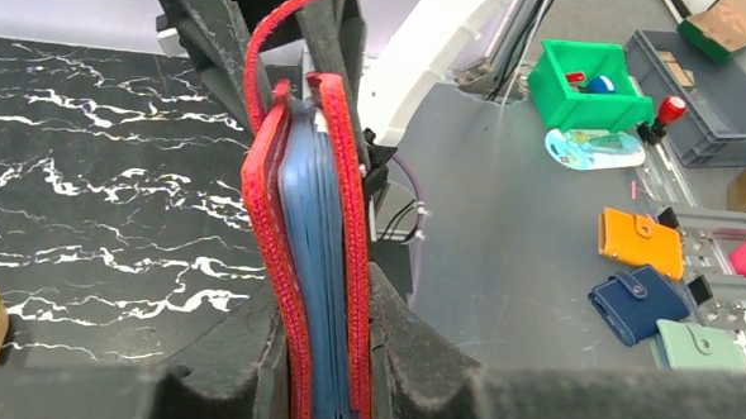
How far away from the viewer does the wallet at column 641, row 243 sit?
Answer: 71.7 cm
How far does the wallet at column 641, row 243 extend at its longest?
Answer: 11.5 cm
